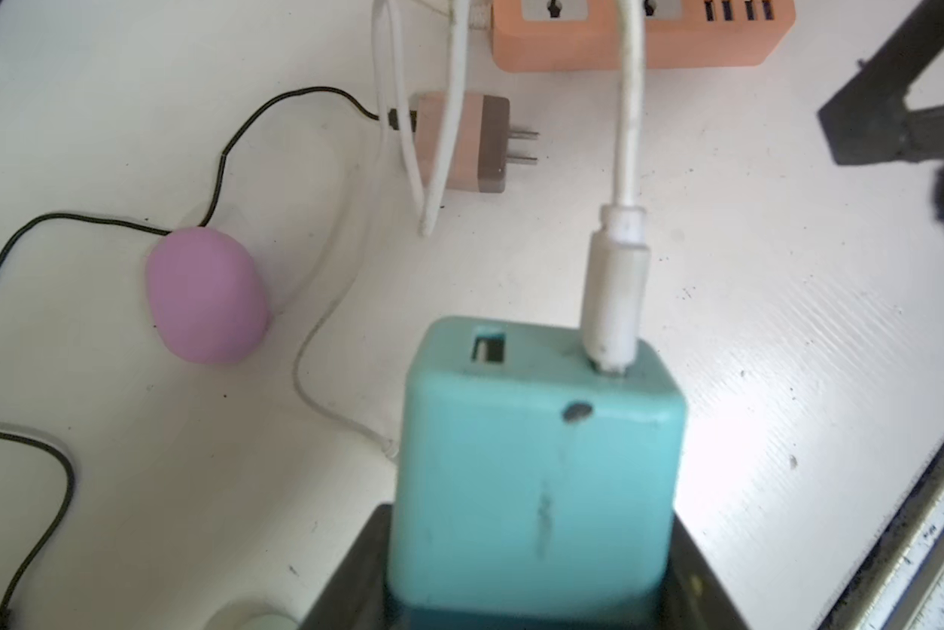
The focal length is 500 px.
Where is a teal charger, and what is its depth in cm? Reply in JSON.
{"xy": [537, 446], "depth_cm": 7.3}
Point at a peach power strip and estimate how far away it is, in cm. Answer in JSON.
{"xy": [718, 7], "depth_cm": 25.9}
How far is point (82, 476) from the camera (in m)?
0.223
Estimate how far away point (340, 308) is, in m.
0.245
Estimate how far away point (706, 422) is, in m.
0.243
